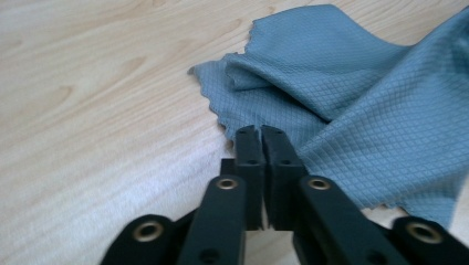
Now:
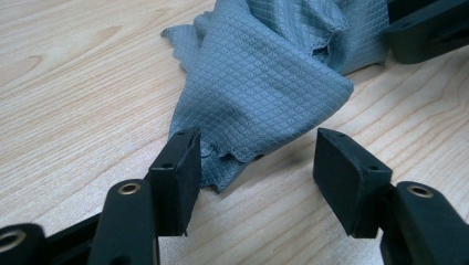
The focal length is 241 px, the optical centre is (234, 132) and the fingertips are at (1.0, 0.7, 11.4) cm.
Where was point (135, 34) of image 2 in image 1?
[160, 67]
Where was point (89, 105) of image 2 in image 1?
[120, 142]
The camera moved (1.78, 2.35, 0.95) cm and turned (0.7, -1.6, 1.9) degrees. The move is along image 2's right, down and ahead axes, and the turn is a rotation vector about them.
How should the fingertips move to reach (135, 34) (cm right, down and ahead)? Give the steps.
Match in image 1: (160, 67)
Lens distortion: small
Corrected for the turn = (160, 67) rotated by (-0.7, 1.6, -1.9) degrees = (165, 73)
Shift in y = 73 - 34 = 39 px
Pixels from centre = 73 - 132 = -59 px
Depth = (focal length * move down - pixels from centre * move ahead) / shift = (241 * 2.35 - (-59) * 0.95) / 39 = (566.35 - (-56.05)) / 39 = 622.4 / 39 = 16.0 cm
Right of the camera = (x - centre x) * depth / focal length = (135 - 234) * 16.0 / 241 = -6.6 cm
Down from the camera = (y - centre y) * depth / focal length = (34 - 132) * 16.0 / 241 = -6.5 cm
Offset = (right, down, depth) - fingertips = (-6.6, -6.5, 16.0) - (1.0, 0.7, 11.4) = (-7.6, -7.2, 4.6) cm
If I closed now, would that point be between the fingertips? no
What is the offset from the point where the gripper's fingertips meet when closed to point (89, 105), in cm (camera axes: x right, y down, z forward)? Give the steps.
Match in image 1: (120, 142)
Lens distortion: small
Corrected for the turn = (120, 142) rotated by (-0.7, 1.6, -1.9) degrees = (128, 148)
Shift in y = 148 - 105 = 43 px
Pixels from centre = 148 - 132 = 16 px
Depth = (focal length * move down - pixels from centre * move ahead) / shift = (241 * 2.35 - 16 * 0.95) / 43 = (566.35 - 15.2) / 43 = 551.15 / 43 = 12.8 cm
Right of the camera = (x - centre x) * depth / focal length = (89 - 234) * 12.8 / 241 = -7.7 cm
Down from the camera = (y - centre y) * depth / focal length = (105 - 132) * 12.8 / 241 = -1.4 cm
Offset = (right, down, depth) - fingertips = (-7.7, -1.4, 12.8) - (1.0, 0.7, 11.4) = (-8.7, -2.1, 1.4) cm
If I closed now, would that point be between the fingertips? no
